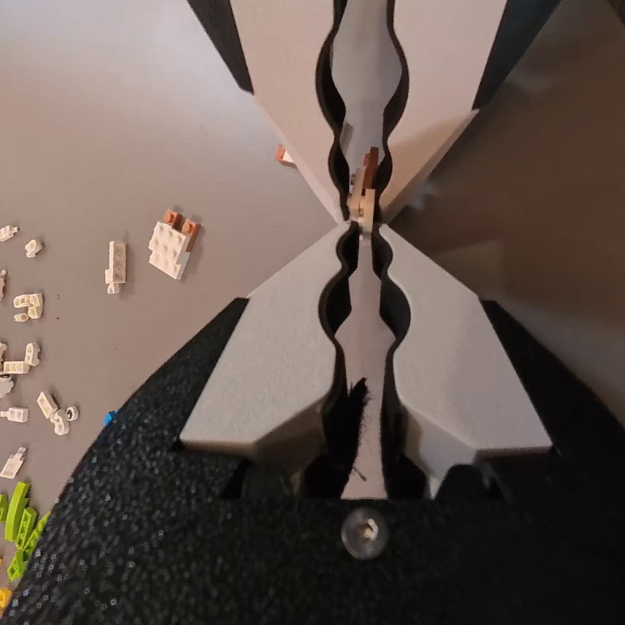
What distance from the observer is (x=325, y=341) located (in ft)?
0.279

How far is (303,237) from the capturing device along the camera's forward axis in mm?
178

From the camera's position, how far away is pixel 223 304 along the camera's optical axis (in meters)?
0.203

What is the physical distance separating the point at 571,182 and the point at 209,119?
181mm

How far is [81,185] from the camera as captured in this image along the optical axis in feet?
0.878

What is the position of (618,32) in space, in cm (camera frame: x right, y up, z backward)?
(10.4, 9.5, -10.8)

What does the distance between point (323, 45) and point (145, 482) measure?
99 millimetres

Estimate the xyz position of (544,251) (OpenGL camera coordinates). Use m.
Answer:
(0.082, 0.021, -0.124)

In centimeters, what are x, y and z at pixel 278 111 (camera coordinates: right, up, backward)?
(-1.0, 5.9, -10.7)

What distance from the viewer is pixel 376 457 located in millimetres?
161

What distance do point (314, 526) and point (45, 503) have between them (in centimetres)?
29.2

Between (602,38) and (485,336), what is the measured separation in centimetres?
12.1

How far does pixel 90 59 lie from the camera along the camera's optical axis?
0.870 ft

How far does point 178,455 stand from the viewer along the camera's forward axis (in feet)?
0.227

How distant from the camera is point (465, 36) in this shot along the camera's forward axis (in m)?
0.080

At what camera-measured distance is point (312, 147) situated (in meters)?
0.115
